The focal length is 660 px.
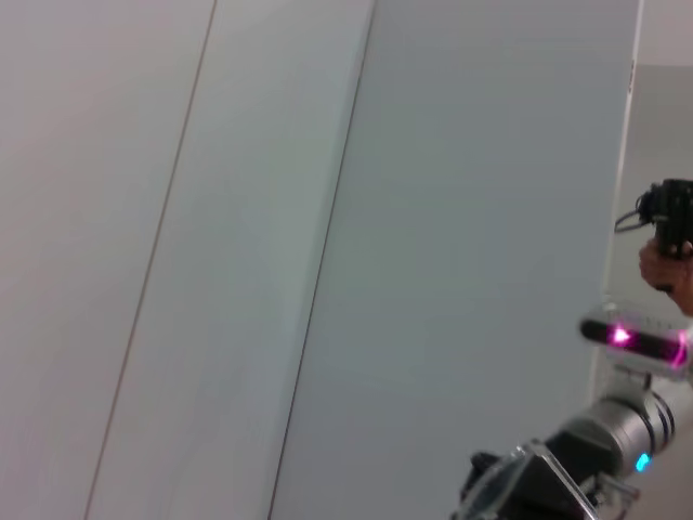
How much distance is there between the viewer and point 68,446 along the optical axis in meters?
0.525

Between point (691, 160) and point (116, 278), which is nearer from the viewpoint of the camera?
point (116, 278)

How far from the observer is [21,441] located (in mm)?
479

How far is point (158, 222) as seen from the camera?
0.596m

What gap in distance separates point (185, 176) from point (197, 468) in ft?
1.031

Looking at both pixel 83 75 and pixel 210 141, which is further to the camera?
pixel 210 141

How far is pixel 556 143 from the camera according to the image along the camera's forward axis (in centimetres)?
90.9

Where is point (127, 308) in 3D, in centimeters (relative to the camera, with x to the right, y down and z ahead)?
(-18.2, 3.9, 56.9)

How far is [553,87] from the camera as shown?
3.039 ft

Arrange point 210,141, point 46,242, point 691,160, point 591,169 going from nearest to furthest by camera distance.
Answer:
point 46,242
point 210,141
point 591,169
point 691,160

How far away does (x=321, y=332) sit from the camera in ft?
3.072

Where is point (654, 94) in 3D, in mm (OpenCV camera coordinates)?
(964, -515, 2037)

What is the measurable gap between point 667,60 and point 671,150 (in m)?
0.293

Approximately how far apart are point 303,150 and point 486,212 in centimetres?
26.7

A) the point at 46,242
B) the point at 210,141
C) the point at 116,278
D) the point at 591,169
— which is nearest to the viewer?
the point at 46,242

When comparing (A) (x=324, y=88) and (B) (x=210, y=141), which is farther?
(A) (x=324, y=88)

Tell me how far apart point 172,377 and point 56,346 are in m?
0.162

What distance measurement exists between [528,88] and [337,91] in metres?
0.270

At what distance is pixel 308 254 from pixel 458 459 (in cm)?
33.6

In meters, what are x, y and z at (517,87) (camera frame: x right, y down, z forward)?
(0.252, -0.249, 0.939)

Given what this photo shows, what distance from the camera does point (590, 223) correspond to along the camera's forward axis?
0.876m

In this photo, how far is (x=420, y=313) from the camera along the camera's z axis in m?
0.905

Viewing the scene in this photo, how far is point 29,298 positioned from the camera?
47.2 cm
